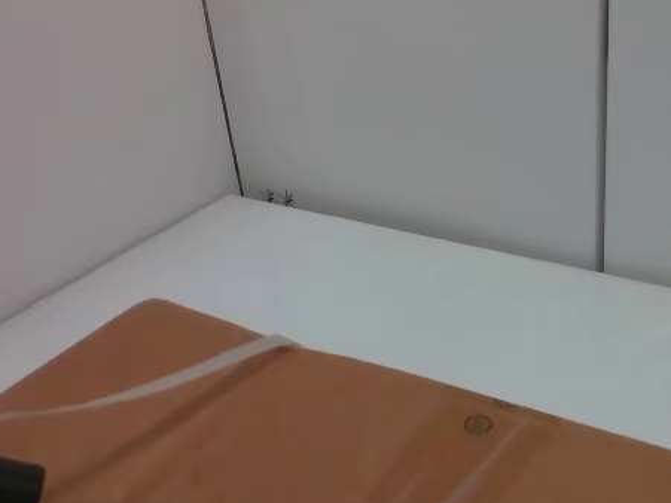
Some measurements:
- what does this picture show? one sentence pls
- A brown, cardboard-like surface with a pale strip across it, sitting on a white surface against plain white panels.
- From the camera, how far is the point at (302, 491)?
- Roughly 53.0 centimeters.
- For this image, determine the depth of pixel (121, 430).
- Roughly 60.9 centimeters.
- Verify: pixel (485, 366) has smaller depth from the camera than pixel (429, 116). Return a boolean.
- True
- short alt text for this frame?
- Brown cardboard-like surface by white panels
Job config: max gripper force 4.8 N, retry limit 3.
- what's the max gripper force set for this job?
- The max gripper force is set to 4.8 N.
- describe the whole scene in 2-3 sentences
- A flat brown surface that looks like cardboard fills the bottom of the frame, with a pale strip running over its left side and a small dark round mark on the right. Behind it is a bare white surface that meets pale wall panels with dark seams between them. Two small dark spiky marks sit near the back corner, and a black object pokes in at the lower left edge.
